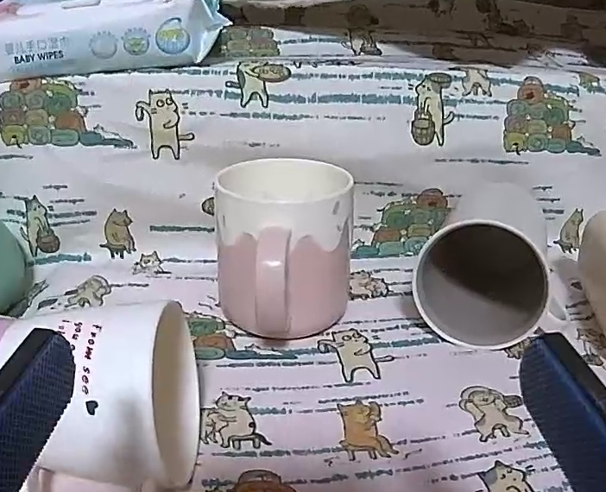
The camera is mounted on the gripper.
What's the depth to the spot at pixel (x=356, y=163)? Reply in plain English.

It's about 39.2 centimetres away.

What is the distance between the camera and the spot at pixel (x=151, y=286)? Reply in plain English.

About 36.8 centimetres from the camera.

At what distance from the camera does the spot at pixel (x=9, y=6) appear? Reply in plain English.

Somewhere near 35.2 centimetres.

